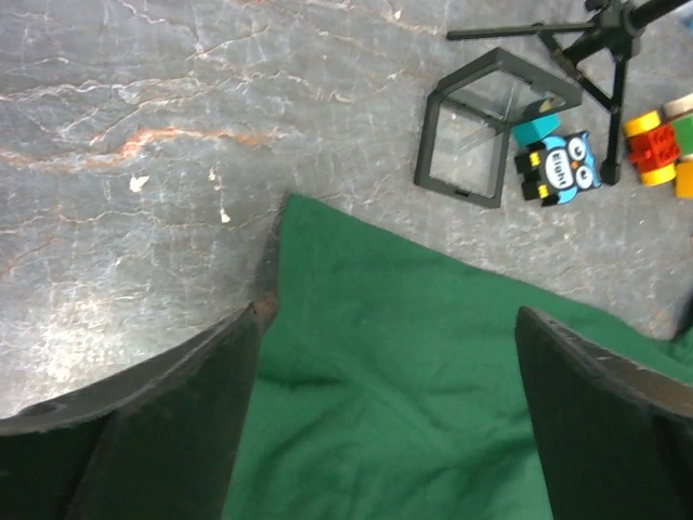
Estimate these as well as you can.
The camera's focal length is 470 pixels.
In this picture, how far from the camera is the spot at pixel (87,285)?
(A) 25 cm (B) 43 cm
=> A
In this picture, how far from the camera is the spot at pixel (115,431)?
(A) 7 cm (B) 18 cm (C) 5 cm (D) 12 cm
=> A
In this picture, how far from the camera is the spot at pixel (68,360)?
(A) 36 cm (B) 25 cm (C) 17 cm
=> B
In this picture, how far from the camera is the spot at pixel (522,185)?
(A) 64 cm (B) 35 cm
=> B
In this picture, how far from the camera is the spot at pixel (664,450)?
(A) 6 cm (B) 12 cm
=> A
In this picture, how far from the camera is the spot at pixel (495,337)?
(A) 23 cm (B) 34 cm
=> B
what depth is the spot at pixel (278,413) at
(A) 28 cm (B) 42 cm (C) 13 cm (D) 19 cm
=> A
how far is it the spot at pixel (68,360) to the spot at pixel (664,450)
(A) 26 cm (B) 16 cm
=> A
